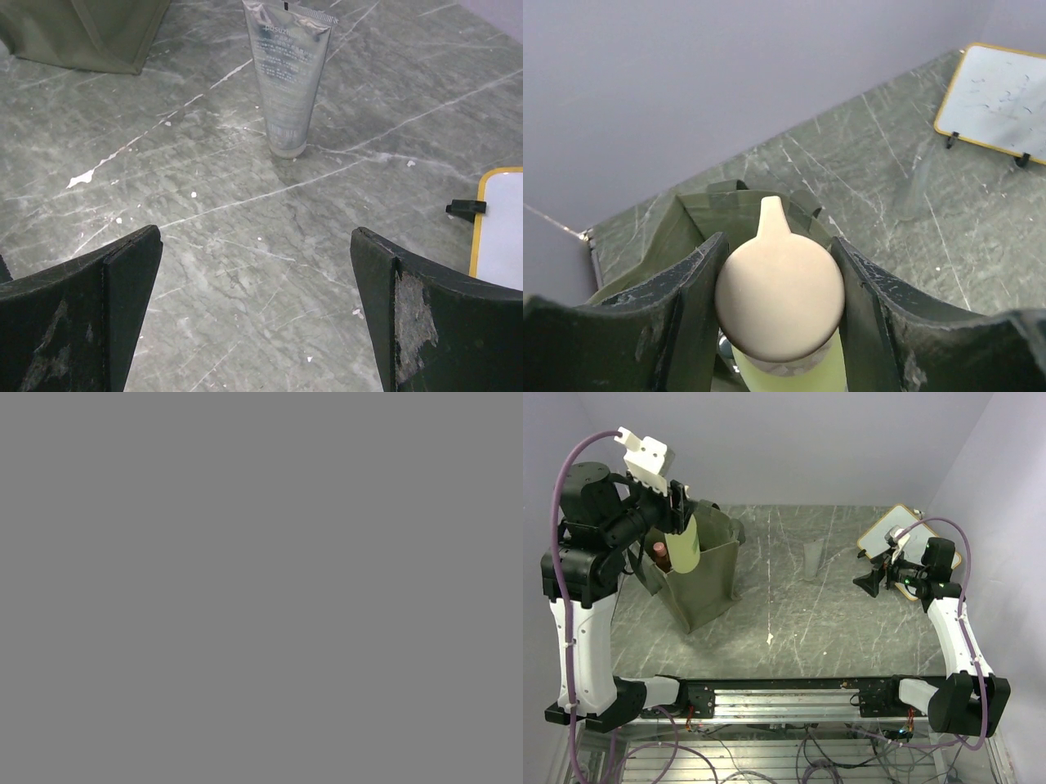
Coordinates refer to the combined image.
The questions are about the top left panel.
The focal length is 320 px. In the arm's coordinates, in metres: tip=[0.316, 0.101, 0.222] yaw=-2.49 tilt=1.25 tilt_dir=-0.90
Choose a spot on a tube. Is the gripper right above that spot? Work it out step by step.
Tube: pixel (287, 78)
Where the gripper would land: (278, 280)
Offset right in the image ~ 0.015 m
Offset up in the image ~ 0.156 m
Image right, in the arm's axes = (cos(yaw), sin(yaw)) = (cos(-2.49), sin(-2.49)) = (-0.795, -0.606)
Image up, in the arm's axes = (-sin(yaw), cos(yaw)) = (0.606, -0.795)
Move = offset right * image right + offset up * image up = 0.015 * (-0.795, -0.606) + 0.156 * (0.606, -0.795) = (0.083, -0.133) m
Target = tip + move = (0.316, 0.101) + (0.083, -0.133) = (0.399, -0.032) m
Length of the move = sqrt(0.083**2 + (-0.133)**2) = 0.157 m
Lined up (within 0.02 m)? 0.157 >= 0.02, so no
